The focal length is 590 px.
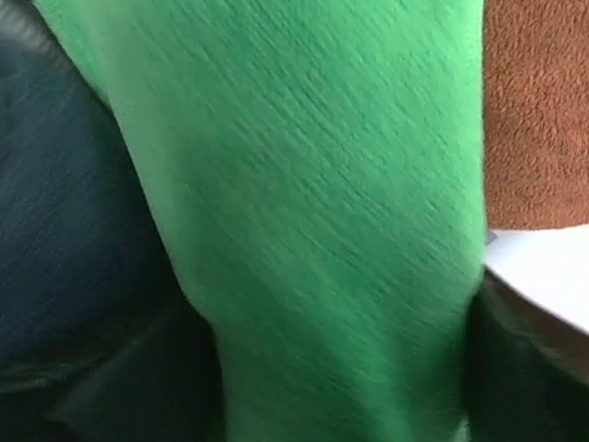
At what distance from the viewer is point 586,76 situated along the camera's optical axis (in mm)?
133

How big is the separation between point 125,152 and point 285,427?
5.9cm

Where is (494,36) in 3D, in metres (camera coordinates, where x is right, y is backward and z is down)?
(0.046, -0.128, -0.042)

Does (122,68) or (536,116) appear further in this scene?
(536,116)

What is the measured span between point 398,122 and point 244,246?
32mm

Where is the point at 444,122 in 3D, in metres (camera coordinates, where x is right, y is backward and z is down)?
(0.024, -0.091, -0.016)

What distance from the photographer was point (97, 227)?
110 mm

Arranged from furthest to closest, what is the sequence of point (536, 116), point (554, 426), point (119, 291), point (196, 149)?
point (536, 116) → point (119, 291) → point (196, 149) → point (554, 426)

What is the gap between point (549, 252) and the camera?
226 mm

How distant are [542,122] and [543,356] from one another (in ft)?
0.281

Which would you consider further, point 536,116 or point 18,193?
point 536,116

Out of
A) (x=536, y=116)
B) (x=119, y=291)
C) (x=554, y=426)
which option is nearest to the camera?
(x=554, y=426)

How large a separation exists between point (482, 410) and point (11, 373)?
0.080 metres

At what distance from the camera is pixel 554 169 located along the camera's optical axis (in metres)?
0.159

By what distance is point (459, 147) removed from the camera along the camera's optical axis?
0.094 metres

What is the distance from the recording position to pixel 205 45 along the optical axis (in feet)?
0.271

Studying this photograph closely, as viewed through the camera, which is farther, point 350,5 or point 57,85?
point 57,85

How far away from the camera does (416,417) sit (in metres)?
0.109

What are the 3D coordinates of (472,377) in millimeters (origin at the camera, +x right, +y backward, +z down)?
(35, -114, 31)

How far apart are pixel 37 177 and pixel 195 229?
0.029 meters

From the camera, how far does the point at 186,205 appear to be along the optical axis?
96 mm

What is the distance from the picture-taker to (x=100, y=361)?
8.4 centimetres
